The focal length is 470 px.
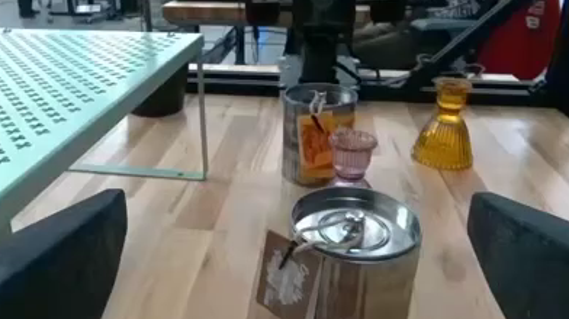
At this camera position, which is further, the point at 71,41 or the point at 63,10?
the point at 63,10

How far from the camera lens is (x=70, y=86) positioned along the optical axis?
291 millimetres

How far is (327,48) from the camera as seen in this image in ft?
2.320

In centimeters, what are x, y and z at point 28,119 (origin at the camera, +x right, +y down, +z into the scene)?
(-13.4, -2.1, 23.8)

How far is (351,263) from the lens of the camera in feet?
0.796

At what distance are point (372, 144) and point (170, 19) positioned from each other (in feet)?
5.327

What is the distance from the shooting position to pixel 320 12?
0.507m

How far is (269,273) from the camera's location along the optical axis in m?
0.268

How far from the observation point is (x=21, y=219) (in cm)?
42.2

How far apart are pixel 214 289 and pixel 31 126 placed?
0.180 meters

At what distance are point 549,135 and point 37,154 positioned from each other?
637 mm

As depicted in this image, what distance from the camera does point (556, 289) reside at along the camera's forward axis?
0.276ft

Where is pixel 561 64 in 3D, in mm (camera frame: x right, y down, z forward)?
(414, -143, 717)

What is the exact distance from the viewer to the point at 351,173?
378 millimetres

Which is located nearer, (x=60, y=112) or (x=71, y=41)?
(x=60, y=112)

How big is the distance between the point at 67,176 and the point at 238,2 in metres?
1.363

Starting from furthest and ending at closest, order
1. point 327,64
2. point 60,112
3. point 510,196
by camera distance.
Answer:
point 327,64
point 510,196
point 60,112

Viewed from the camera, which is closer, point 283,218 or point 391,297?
point 391,297

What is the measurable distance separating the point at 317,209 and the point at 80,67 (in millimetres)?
199

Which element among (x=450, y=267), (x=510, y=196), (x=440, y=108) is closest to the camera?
(x=450, y=267)

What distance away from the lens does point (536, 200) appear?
480 mm

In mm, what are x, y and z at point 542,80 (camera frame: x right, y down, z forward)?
(404, -125, 751)

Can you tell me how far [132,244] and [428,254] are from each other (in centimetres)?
24.7
